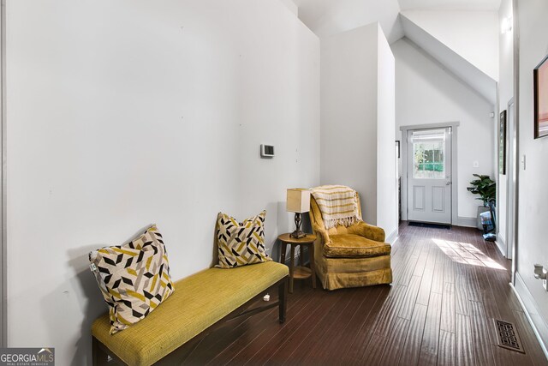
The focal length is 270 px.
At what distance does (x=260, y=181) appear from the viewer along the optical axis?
2.78m

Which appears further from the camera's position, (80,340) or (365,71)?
(365,71)

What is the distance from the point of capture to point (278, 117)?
9.98 ft

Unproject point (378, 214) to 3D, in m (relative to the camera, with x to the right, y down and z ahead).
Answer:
(1.41, 0.43, 3.59)

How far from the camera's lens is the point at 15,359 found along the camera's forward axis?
1235 mm

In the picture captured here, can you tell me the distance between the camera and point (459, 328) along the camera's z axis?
80.7 inches

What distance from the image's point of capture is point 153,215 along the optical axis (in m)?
1.80

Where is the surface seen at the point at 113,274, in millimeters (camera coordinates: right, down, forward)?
(-814, 465, 1351)

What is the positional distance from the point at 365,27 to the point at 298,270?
323 cm

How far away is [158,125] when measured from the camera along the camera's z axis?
5.96ft

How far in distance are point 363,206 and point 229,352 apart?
249 cm

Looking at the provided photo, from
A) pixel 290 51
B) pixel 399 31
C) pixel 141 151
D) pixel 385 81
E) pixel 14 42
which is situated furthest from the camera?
pixel 399 31

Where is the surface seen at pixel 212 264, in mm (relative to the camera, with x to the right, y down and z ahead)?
(-514, 683, 2236)

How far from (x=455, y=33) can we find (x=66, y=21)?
550 cm

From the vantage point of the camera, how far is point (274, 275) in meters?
2.08

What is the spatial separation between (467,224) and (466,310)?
155 inches

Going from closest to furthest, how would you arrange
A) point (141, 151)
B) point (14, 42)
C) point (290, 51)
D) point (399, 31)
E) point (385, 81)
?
point (14, 42)
point (141, 151)
point (290, 51)
point (385, 81)
point (399, 31)

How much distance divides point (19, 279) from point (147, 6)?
5.66ft

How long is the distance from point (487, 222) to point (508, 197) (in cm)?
159

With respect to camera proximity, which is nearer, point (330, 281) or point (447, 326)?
point (447, 326)

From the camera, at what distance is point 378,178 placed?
3531 mm

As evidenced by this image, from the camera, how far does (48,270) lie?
133 centimetres

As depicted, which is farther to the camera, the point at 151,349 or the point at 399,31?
the point at 399,31
